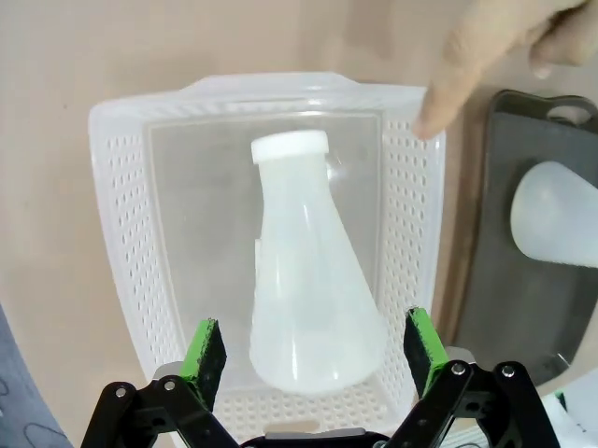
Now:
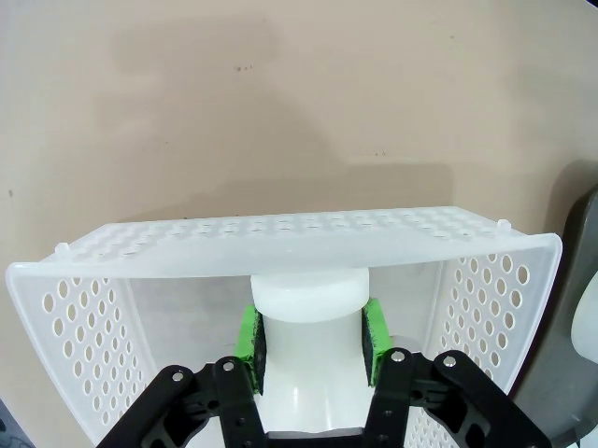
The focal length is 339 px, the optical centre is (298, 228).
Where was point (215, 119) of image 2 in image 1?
[224, 51]
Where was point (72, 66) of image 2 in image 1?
[128, 19]
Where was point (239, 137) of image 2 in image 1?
[239, 62]
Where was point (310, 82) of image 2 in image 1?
[282, 30]
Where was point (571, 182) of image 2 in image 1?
[479, 99]
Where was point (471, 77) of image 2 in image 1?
[387, 26]
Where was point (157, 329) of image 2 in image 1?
[171, 205]
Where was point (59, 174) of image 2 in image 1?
[111, 89]
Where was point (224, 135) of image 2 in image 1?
[229, 61]
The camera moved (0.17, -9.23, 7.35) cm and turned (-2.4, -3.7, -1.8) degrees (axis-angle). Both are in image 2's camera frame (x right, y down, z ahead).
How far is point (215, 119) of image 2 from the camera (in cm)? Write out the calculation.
Match in image 1: (224, 51)
Lens distortion: too large to triangulate
Depth by eye ≈ 14.9 cm
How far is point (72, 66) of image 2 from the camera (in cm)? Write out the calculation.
Match in image 1: (128, 19)
Lens distortion: too large to triangulate
Depth by eye ≈ 13.1 cm
